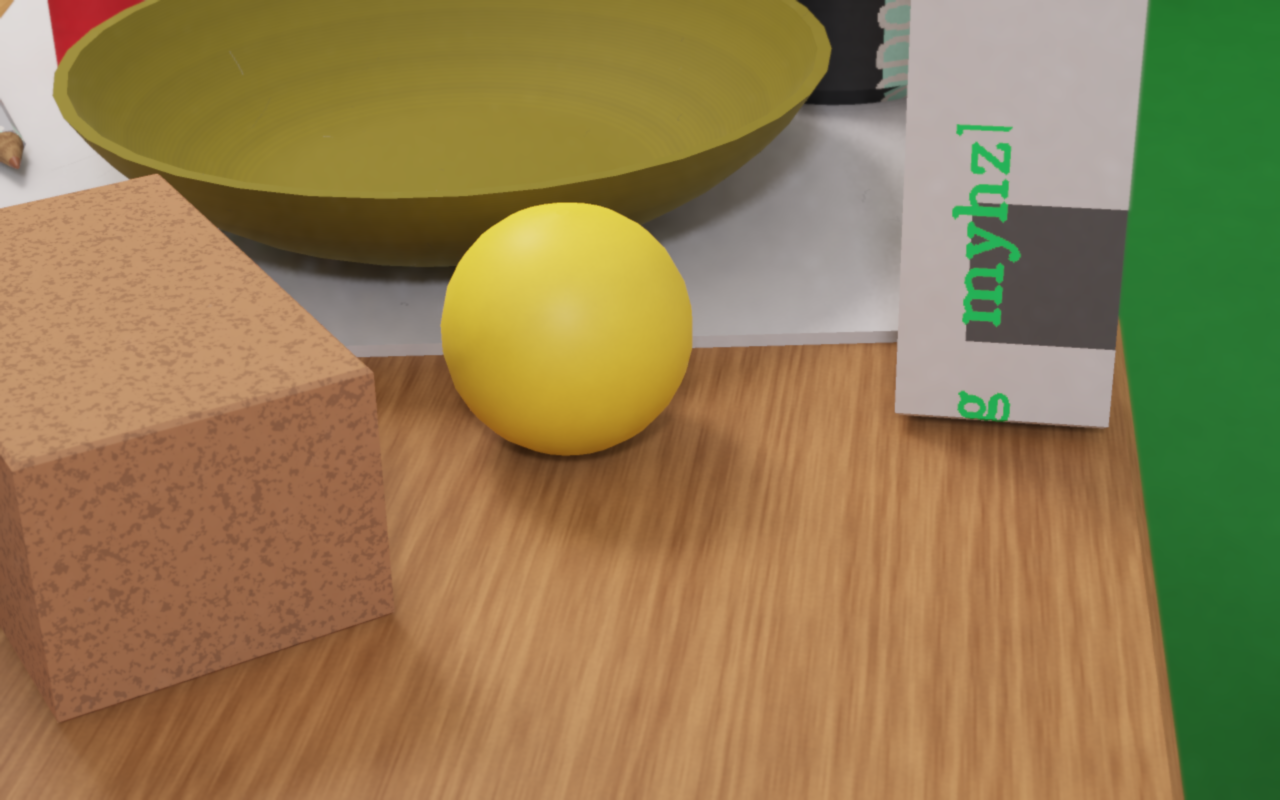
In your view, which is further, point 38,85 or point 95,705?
point 38,85

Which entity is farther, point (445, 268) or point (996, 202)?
point (445, 268)

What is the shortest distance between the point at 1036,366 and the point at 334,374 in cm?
13.1

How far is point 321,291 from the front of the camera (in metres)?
0.44

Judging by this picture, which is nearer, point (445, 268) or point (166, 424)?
point (166, 424)

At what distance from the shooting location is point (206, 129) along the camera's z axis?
0.49 metres

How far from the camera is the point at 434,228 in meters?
0.41

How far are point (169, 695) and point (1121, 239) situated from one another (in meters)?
0.17

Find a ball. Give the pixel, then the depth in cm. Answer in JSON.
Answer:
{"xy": [567, 328], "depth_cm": 35.8}

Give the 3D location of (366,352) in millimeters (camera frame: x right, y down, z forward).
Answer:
(-53, -9, 421)

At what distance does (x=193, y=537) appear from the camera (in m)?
0.32

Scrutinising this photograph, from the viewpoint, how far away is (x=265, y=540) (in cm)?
32.2

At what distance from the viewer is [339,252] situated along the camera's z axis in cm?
42.3

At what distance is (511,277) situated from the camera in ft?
1.19

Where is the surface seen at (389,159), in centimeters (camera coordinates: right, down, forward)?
(-5.8, -5.5, 49.6)

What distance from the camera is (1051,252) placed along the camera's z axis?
37.0 cm

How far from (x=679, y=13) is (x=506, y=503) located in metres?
0.19

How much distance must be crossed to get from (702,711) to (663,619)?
0.03 meters
